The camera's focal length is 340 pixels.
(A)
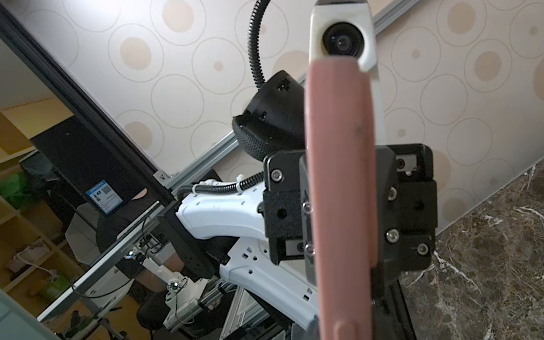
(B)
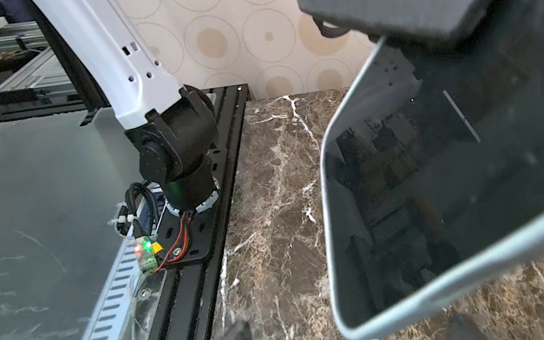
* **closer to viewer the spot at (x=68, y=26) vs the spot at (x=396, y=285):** The spot at (x=396, y=285).
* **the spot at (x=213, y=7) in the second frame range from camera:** 67 cm.
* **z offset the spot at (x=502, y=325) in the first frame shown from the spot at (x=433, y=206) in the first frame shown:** 26 cm.
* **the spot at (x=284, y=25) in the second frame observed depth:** 68 cm.
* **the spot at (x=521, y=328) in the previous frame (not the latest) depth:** 44 cm.
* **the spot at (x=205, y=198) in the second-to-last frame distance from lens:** 47 cm.
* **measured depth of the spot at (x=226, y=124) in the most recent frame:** 66 cm.
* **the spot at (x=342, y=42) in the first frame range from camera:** 17 cm.
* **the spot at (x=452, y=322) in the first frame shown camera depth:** 53 cm.
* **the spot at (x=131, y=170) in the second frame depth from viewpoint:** 61 cm.
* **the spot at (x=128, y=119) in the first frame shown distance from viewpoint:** 78 cm.
